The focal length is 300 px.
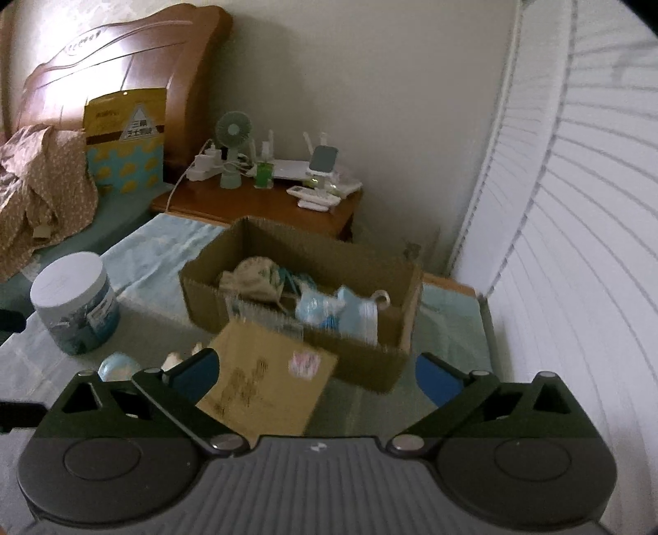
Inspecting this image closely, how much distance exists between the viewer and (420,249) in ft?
3.22

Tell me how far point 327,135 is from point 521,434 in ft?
3.10

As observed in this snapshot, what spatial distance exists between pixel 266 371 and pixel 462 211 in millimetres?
840

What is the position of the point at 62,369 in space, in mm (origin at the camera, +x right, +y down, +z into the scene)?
(-272, 92, 231)

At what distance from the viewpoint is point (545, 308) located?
0.842ft

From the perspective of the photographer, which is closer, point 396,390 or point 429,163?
point 396,390

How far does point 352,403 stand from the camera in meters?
0.26

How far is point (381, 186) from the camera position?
0.91 meters

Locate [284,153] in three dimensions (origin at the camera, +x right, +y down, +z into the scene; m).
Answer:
(-0.109, -0.418, 0.932)

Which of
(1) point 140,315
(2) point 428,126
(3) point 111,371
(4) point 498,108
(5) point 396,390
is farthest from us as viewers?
(2) point 428,126

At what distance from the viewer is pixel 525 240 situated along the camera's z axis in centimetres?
34.4

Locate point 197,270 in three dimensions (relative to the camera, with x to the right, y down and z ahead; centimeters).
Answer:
(-12.4, -1.3, 29.8)

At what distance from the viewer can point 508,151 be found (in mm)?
548

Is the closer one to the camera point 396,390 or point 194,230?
point 396,390

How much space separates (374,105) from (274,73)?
33.4 centimetres

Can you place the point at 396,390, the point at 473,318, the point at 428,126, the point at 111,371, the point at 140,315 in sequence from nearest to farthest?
the point at 111,371, the point at 396,390, the point at 140,315, the point at 473,318, the point at 428,126

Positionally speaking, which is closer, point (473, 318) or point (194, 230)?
point (473, 318)

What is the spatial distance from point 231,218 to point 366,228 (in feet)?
1.64

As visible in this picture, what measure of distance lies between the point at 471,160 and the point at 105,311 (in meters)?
0.91

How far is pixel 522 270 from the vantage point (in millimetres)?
334

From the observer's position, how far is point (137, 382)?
0.07 meters

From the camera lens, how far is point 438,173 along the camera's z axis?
0.83 meters

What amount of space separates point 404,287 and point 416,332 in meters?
0.06
